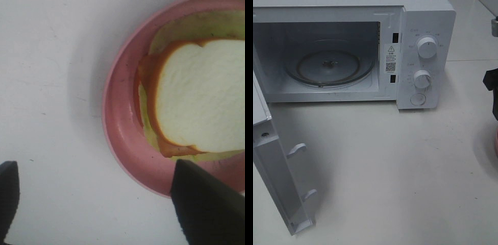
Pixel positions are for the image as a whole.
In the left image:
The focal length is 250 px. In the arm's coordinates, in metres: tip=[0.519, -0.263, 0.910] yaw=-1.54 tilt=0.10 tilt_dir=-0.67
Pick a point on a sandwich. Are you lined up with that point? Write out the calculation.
Sandwich: pixel (203, 94)
Spot straight below the gripper: (83, 100)
Gap right in the picture ≈ 0.104 m
Gap up in the picture ≈ 0.017 m
Picture right, in the arm's axes = (cos(yaw), sin(yaw)) = (cos(-1.54), sin(-1.54)) = (0.031, -1.000)
Picture up, in the arm's axes = (-sin(yaw), cos(yaw)) = (1.000, 0.031)
Move = gap right × picture right + gap up × picture up = 0.104 × (0.031, -1.000) + 0.017 × (1.000, 0.031) = (0.020, -0.103) m
Goal = tip + move = (0.519, -0.263) + (0.020, -0.103) = (0.539, -0.366) m
Distance to move = √(0.020² + (-0.103)²) = 0.105 m
Lined up (within 0.02 m)? 0.105 ≥ 0.02, so no
